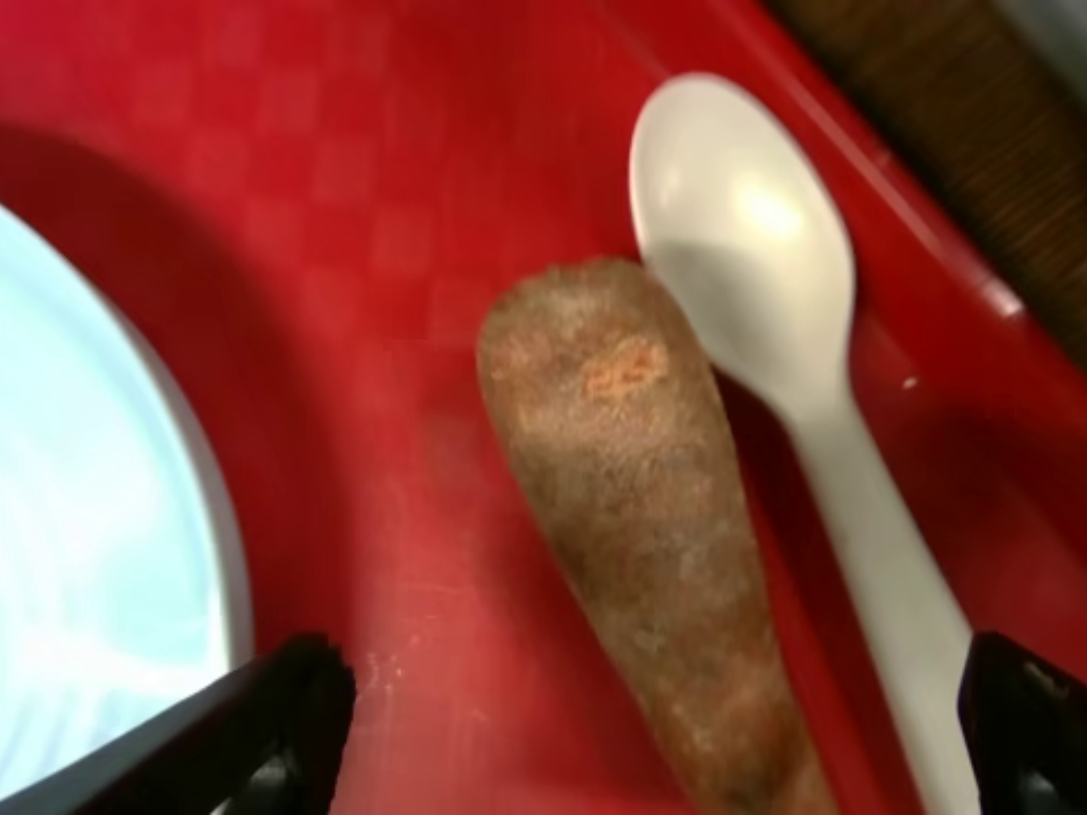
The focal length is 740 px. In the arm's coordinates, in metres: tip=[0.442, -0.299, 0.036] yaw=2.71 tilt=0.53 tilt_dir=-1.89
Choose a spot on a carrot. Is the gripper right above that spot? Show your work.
Carrot: at (644, 521)
Spot straight below the gripper: (653, 647)
Error right in the picture ~ -0.001 m
Error up in the picture ~ 0.019 m
Picture right, in the arm's axes = (cos(yaw), sin(yaw)) = (cos(2.71), sin(2.71)) = (-0.908, 0.418)
Picture up, in the arm's axes = (-sin(yaw), cos(yaw)) = (-0.418, -0.908)
Move = error right * picture right + error up * picture up = -0.001 * (-0.908, 0.418) + 0.019 * (-0.418, -0.908) = (-0.007, -0.018) m
Target = tip + move = (0.442, -0.299) + (-0.007, -0.018) = (0.435, -0.317) m
Length of the move = sqrt((-0.007)**2 + (-0.018)**2) = 0.019 m
Lined up (within 0.02 m)? 0.019 < 0.02, so yes
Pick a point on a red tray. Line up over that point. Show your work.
Red tray: at (270, 184)
Spot straight below the gripper: (653, 647)
Error right in the picture ~ -0.076 m
Error up in the picture ~ 0.079 m
Picture right, in the arm's axes = (cos(yaw), sin(yaw)) = (cos(2.71), sin(2.71)) = (-0.908, 0.418)
Picture up, in the arm's axes = (-sin(yaw), cos(yaw)) = (-0.418, -0.908)
Move = error right * picture right + error up * picture up = -0.076 * (-0.908, 0.418) + 0.079 * (-0.418, -0.908) = (0.036, -0.104) m
Target = tip + move = (0.442, -0.299) + (0.036, -0.104) = (0.478, -0.403) m
Length of the move = sqrt(0.036**2 + (-0.104)**2) = 0.110 m
Lined up before the move (within 0.02 m)? 0.110 >= 0.02, so no
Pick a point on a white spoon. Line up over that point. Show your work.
White spoon: at (768, 250)
Spot straight below the gripper: (653, 647)
Error right in the picture ~ 0.018 m
Error up in the picture ~ 0.063 m
Picture right, in the arm's axes = (cos(yaw), sin(yaw)) = (cos(2.71), sin(2.71)) = (-0.908, 0.418)
Picture up, in the arm's axes = (-sin(yaw), cos(yaw)) = (-0.418, -0.908)
Move = error right * picture right + error up * picture up = 0.018 * (-0.908, 0.418) + 0.063 * (-0.418, -0.908) = (-0.043, -0.050) m
Target = tip + move = (0.442, -0.299) + (-0.043, -0.050) = (0.399, -0.349) m
Length of the move = sqrt((-0.043)**2 + (-0.050)**2) = 0.066 m
Lined up before the move (within 0.02 m)? 0.066 >= 0.02, so no
